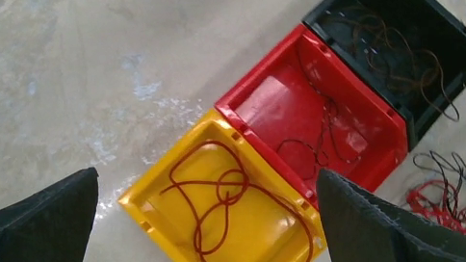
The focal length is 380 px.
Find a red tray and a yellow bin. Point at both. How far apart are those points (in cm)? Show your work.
Red tray: at (300, 106), depth ≈ 42.9 cm
Yellow bin: at (257, 234), depth ≈ 40.2 cm
Difference across the image ≈ 14.7 cm
Depth difference = 42.9 - 40.2 = 2.7 cm
Total distance = √(difference across the image² + depth difference²) = √(14.7² + 2.7²) = 14.9 cm
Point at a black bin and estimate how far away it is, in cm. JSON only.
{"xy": [401, 41], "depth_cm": 44.7}
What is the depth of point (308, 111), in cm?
42.9
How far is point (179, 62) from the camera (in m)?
0.431
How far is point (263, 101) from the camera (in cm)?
42.7
